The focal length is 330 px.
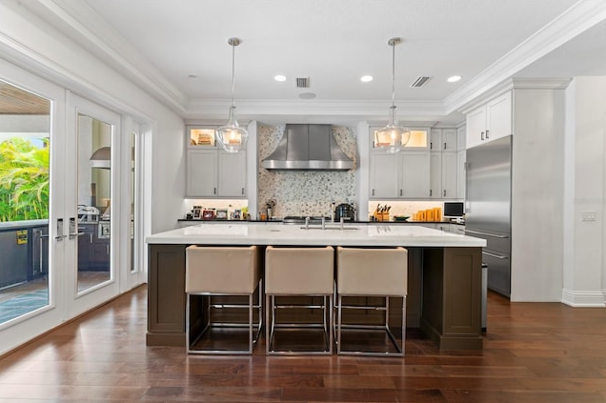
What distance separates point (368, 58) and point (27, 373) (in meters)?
4.14

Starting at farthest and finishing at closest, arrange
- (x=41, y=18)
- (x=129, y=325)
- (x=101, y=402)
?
1. (x=129, y=325)
2. (x=41, y=18)
3. (x=101, y=402)

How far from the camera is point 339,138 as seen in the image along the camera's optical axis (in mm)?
6399

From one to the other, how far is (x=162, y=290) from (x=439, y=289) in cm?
225

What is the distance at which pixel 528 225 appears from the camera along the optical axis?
4.01m

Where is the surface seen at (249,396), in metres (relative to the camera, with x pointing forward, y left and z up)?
(2.00, 0.32, -1.18)

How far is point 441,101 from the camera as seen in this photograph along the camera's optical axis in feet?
18.0

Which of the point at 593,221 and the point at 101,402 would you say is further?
the point at 593,221

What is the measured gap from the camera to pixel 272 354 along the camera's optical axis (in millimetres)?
2519

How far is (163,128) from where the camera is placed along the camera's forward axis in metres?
4.99

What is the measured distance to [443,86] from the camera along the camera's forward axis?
477cm

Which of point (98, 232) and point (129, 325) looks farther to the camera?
point (98, 232)

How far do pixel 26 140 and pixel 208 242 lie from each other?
1779mm

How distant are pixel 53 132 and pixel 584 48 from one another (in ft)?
16.3

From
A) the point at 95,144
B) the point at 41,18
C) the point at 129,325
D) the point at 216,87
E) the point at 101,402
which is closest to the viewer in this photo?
the point at 101,402

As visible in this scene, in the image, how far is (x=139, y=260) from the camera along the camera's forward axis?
15.2ft

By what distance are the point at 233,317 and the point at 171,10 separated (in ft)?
9.16

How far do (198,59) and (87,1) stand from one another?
129 cm

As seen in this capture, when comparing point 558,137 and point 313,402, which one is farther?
point 558,137

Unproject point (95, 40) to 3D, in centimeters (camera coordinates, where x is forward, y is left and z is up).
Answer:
(303, 189, 147)

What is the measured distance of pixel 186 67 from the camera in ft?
13.5

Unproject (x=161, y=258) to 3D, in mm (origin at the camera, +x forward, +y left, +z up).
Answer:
(2696, 1151, -465)

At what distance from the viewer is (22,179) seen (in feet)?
8.97
